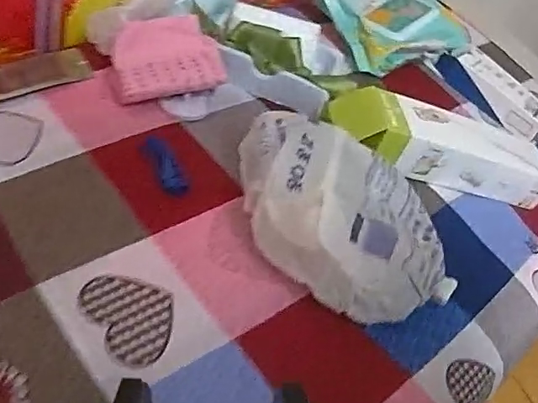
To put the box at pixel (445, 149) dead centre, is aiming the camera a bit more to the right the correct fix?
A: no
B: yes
B
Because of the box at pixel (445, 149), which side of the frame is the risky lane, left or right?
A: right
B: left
A
